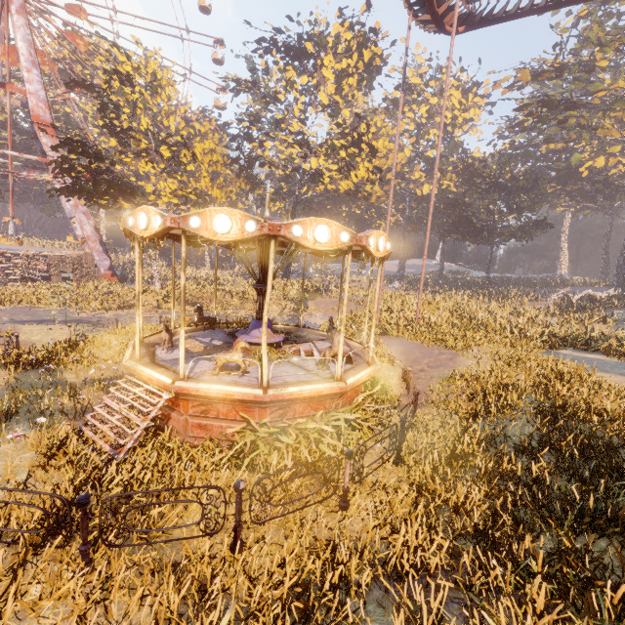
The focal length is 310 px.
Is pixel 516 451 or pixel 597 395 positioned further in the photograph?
pixel 597 395

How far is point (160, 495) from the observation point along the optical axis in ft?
19.6

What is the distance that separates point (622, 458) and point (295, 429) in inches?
258

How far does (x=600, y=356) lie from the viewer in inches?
522

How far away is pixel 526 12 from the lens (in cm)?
1959

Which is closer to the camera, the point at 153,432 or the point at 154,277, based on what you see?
the point at 153,432

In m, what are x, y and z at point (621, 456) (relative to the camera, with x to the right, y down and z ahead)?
(6.13, 2.86, 6.20)

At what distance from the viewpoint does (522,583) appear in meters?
3.96

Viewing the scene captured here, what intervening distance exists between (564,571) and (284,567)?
11.9 ft

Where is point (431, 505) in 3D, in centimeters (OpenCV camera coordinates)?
(213, 347, 562)

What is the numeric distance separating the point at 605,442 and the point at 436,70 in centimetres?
6876

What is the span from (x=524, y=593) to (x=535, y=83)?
246 ft

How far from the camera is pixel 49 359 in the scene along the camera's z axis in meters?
11.0

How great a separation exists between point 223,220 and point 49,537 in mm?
5756

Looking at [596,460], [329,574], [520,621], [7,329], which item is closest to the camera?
[520,621]

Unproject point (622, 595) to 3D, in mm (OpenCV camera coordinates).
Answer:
(3717, 3389, 3746)

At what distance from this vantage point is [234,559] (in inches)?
181

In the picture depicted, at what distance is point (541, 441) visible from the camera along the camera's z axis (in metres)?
6.82

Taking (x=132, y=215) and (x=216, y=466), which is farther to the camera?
(x=132, y=215)

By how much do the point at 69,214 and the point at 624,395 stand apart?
1918 inches

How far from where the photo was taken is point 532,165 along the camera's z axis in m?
46.6

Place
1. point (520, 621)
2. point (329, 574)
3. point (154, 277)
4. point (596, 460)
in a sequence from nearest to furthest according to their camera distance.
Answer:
point (520, 621) < point (329, 574) < point (596, 460) < point (154, 277)

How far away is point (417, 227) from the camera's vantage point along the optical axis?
188 ft
